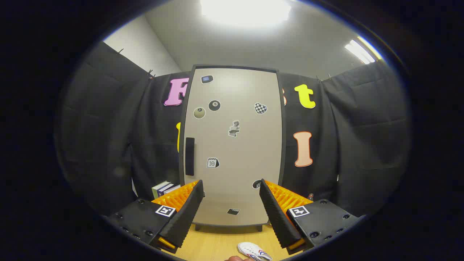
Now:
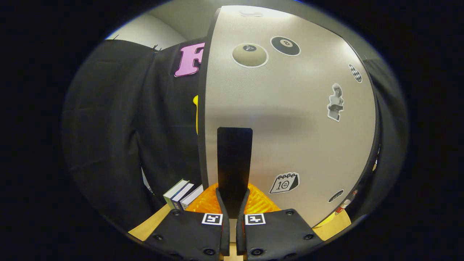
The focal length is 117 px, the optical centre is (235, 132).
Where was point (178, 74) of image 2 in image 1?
[167, 104]
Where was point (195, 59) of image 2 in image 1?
[180, 93]
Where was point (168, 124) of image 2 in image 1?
[157, 142]
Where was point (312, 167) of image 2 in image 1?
[227, 161]
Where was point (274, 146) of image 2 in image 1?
[206, 149]
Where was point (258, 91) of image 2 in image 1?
[200, 128]
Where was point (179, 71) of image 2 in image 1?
[168, 101]
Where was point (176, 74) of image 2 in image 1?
[165, 103]
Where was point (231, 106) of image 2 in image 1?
[190, 134]
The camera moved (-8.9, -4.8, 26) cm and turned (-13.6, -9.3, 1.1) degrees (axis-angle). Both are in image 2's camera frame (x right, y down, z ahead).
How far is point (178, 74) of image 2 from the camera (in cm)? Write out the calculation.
Match in image 1: (167, 104)
Lens distortion: too large to triangulate
Estimated depth ≈ 65.8 cm
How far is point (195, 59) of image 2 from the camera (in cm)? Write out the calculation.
Match in image 1: (180, 93)
Lens distortion: too large to triangulate
Estimated depth ≈ 64.1 cm
